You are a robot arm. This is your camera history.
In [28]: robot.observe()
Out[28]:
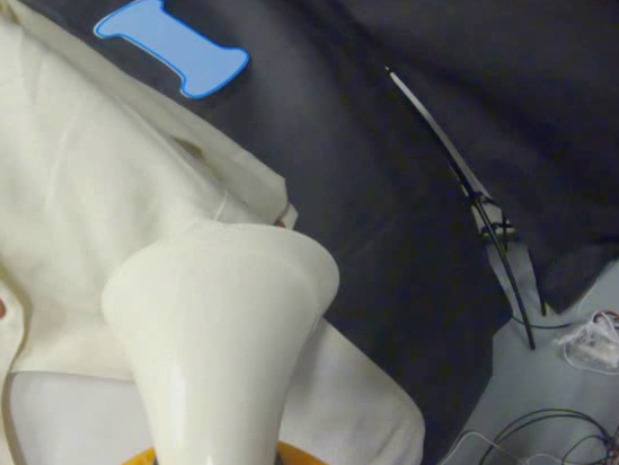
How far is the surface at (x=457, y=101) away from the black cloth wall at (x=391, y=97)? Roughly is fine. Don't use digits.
Thirteen centimetres.
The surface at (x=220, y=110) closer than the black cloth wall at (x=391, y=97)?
Yes.
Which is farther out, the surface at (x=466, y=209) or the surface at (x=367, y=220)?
The surface at (x=466, y=209).
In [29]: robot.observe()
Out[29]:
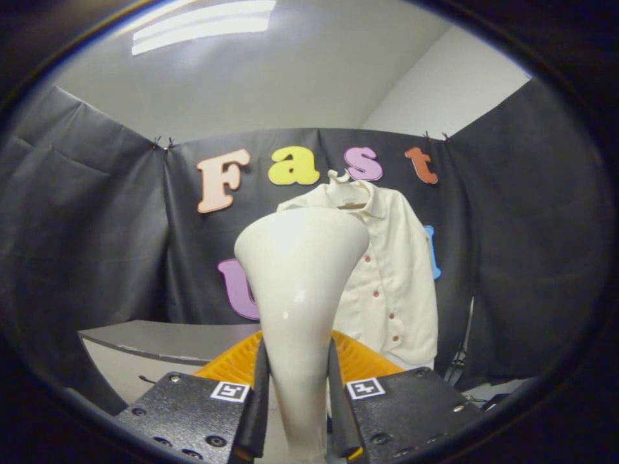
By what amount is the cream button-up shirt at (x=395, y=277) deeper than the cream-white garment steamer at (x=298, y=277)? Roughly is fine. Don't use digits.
Thirty-two centimetres.
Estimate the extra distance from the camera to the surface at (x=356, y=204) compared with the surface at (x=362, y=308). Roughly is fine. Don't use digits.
Eleven centimetres.
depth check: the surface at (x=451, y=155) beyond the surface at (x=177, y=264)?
Yes.
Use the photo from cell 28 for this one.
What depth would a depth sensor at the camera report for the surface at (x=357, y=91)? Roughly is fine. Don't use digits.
Fifty-three centimetres.
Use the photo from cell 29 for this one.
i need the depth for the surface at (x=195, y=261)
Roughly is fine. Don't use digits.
Seventy-one centimetres.
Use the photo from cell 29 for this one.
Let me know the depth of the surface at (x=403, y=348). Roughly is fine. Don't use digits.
Thirty-eight centimetres.
